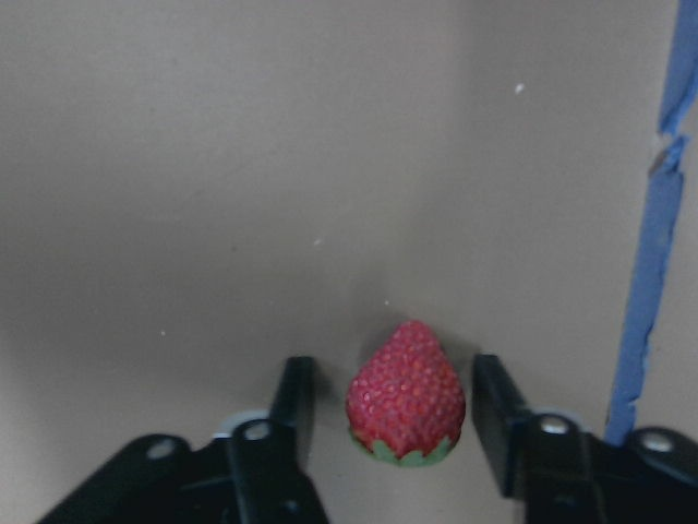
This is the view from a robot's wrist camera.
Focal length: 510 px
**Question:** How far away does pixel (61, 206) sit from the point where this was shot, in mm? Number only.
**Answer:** 124

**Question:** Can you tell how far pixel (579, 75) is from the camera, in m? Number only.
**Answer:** 0.119

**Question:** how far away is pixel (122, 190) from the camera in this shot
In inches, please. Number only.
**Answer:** 4.8

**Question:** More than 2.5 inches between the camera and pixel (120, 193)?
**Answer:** yes

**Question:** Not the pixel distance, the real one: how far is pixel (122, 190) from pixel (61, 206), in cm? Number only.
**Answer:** 1.6

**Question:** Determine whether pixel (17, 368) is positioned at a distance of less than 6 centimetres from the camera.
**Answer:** no

